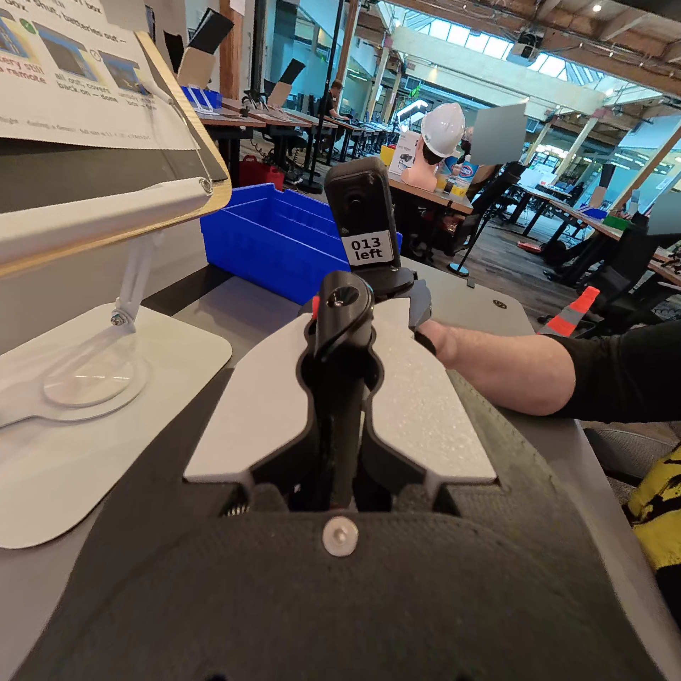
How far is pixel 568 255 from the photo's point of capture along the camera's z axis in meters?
4.067

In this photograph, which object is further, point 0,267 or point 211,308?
point 211,308

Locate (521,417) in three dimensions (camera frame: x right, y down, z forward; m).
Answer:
(0.245, 0.105, 0.387)

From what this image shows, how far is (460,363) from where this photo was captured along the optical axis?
324mm

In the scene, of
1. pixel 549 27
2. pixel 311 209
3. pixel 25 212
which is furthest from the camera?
pixel 549 27

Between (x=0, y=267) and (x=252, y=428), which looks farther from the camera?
(x=0, y=267)

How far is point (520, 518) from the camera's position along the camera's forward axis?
2.17 inches

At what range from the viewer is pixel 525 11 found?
15.172 ft

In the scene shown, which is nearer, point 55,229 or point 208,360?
point 55,229

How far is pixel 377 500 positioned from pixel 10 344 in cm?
37.5

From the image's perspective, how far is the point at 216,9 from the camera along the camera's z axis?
4951 millimetres

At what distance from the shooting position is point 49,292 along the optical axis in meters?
0.337

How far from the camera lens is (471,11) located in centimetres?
484.8

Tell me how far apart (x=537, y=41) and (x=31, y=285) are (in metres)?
7.678

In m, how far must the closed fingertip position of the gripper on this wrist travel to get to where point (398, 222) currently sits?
1.787

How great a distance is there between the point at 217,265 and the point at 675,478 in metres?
0.641

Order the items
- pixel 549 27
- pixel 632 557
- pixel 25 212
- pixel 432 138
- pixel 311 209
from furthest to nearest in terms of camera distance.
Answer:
1. pixel 549 27
2. pixel 432 138
3. pixel 311 209
4. pixel 632 557
5. pixel 25 212

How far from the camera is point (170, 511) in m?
0.056

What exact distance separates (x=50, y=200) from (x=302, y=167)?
4767mm

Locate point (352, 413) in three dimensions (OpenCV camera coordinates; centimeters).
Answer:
(0.5, 2.9, 11.2)

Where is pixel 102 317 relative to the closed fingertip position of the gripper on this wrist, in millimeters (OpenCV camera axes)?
(-272, -16, 183)

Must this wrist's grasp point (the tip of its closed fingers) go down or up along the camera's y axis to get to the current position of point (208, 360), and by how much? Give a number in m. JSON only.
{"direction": "down", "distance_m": 0.033}

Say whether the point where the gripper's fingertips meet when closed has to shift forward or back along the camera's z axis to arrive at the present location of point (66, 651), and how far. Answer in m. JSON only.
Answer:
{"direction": "back", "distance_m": 0.103}

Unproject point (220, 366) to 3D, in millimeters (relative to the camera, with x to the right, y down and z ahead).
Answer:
(-133, 29, 316)

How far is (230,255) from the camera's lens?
443mm

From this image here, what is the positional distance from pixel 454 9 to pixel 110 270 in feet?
24.603

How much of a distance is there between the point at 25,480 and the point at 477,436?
0.291 meters
